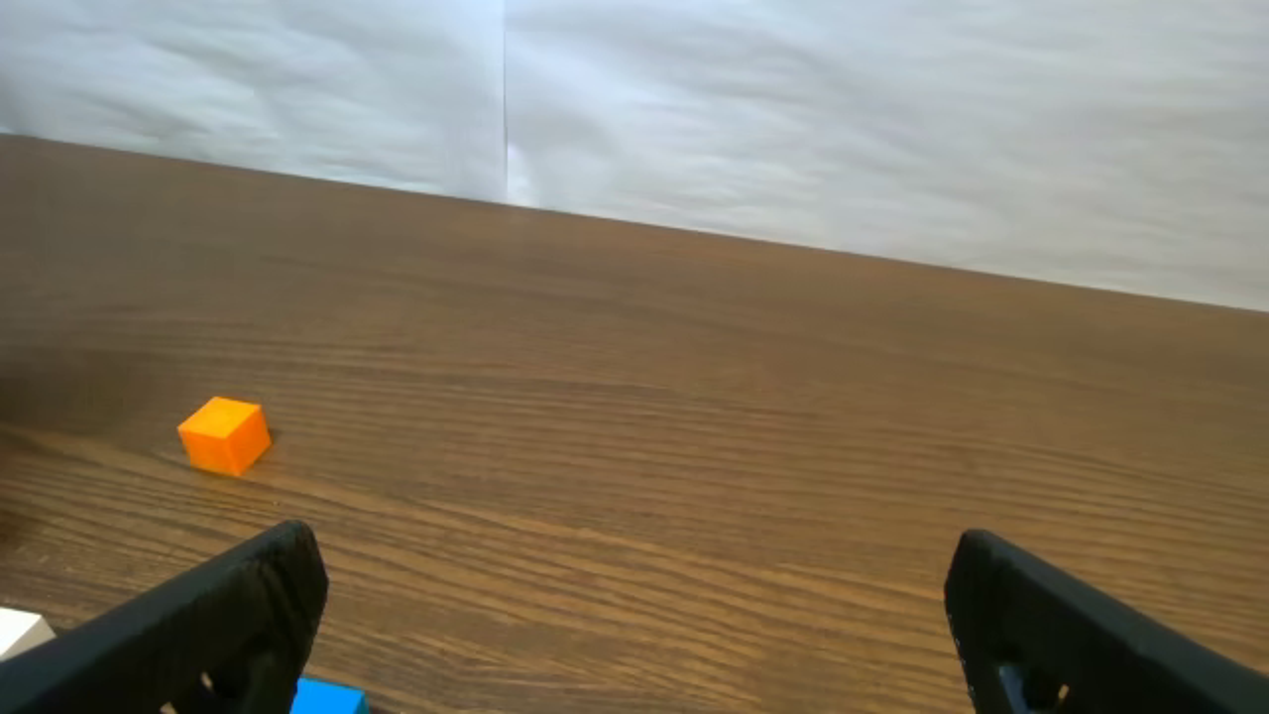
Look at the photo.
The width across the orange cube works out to 4.1 centimeters.
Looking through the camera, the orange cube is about 31.6 centimeters away.
